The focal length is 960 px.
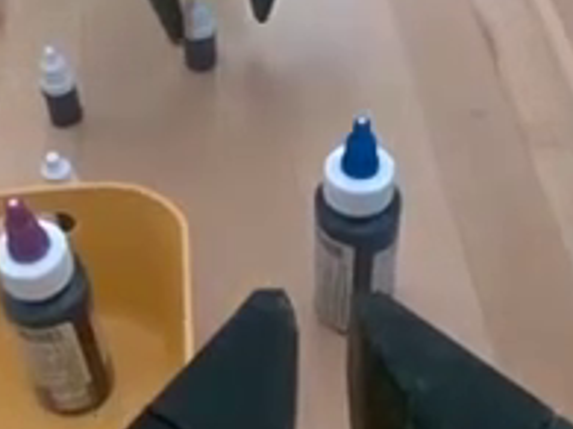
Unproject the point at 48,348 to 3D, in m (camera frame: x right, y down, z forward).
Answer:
(-0.093, 0.052, 0.369)

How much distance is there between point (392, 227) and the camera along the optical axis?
385 mm

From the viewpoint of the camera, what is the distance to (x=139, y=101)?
0.534 m

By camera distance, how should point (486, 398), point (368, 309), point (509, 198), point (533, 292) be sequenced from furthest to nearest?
1. point (509, 198)
2. point (533, 292)
3. point (368, 309)
4. point (486, 398)

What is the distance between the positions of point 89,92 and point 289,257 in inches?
6.41

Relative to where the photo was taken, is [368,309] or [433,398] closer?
[433,398]

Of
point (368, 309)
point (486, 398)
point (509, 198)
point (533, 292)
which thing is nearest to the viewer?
point (486, 398)

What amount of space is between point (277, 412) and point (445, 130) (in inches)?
17.74

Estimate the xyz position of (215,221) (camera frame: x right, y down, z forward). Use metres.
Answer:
(-0.036, 0.003, 0.477)

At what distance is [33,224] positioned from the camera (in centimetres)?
34.1

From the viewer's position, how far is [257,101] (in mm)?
533

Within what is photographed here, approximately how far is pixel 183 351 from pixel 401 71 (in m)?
0.238

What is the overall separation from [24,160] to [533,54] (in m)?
0.292

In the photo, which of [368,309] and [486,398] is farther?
[368,309]

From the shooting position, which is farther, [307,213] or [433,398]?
[307,213]

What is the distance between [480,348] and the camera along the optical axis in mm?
430

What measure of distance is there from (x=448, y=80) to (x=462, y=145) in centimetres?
5.0

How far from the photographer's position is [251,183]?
49.4 cm

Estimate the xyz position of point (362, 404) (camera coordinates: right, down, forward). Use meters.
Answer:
(0.008, 0.019, 0.099)

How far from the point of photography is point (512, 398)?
0.081 m

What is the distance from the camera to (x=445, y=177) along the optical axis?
0.494 m

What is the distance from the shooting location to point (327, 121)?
52.2cm

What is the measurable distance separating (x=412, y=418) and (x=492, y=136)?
444mm
